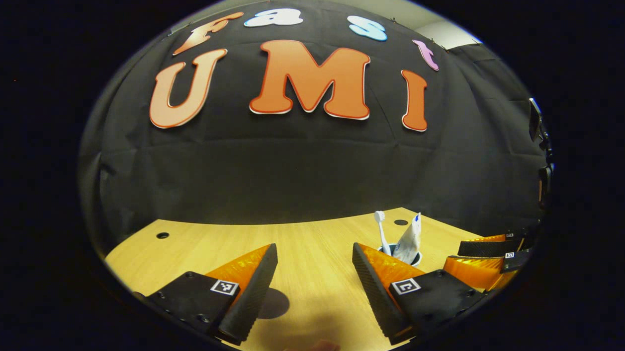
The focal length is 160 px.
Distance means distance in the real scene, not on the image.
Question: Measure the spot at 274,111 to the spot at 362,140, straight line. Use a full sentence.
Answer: The 3D distance between the spot at 274,111 and the spot at 362,140 comes to 30 centimeters.

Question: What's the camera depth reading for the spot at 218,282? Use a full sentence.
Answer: From where the picture was taken, the spot at 218,282 is about 6 centimeters away.

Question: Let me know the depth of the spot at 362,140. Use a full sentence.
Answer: The spot at 362,140 appears at a camera distance of 50 centimeters.

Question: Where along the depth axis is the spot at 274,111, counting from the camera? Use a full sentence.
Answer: The spot at 274,111 appears at a camera distance of 39 centimeters.

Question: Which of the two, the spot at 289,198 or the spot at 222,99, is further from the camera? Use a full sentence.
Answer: Measured from the camera, the farther of the spot at 289,198 and the spot at 222,99 is the spot at 289,198.

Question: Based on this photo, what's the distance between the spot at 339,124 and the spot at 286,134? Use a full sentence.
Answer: The spot at 339,124 and the spot at 286,134 sit about 16 centimeters from each other.

